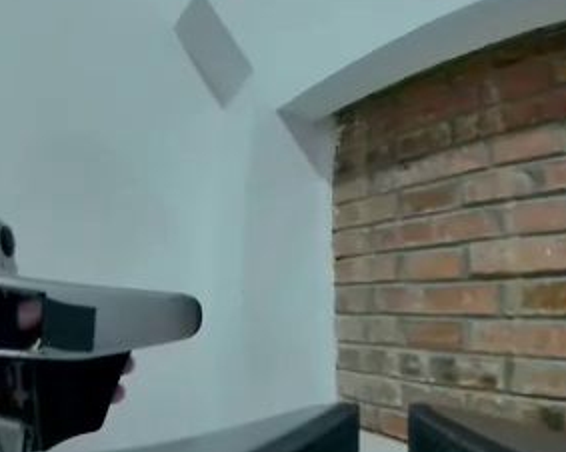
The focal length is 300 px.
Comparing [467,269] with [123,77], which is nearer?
[467,269]

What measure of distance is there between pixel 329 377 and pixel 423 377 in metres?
0.22

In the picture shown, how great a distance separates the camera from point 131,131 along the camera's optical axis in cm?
62.4

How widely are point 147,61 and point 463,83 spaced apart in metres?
0.66

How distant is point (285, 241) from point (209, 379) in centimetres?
29.9

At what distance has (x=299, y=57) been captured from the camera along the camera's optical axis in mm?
592

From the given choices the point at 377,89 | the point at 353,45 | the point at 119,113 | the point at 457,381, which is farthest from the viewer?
the point at 119,113

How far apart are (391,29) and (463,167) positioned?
25.0cm

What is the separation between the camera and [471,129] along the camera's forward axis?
425 mm

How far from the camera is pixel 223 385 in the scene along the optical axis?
52.6 centimetres

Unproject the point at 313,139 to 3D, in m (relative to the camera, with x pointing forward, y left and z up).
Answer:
(0.675, -0.062, 0.196)

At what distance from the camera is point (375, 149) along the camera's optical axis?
0.59m

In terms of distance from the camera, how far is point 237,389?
1.682ft

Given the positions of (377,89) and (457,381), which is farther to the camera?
(377,89)

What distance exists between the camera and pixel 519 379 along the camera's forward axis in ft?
0.97

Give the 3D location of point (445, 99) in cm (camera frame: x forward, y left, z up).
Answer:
(47.5, -27.8, 24.0)

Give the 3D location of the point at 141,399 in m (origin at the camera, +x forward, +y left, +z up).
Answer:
(0.527, 0.284, -0.312)

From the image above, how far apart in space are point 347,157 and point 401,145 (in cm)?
14.2

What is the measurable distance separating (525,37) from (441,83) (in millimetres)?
173

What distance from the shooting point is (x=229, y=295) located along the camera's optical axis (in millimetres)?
563

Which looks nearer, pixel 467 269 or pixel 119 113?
pixel 467 269

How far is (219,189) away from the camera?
0.67 meters

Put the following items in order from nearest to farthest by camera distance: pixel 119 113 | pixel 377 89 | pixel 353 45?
pixel 353 45
pixel 377 89
pixel 119 113
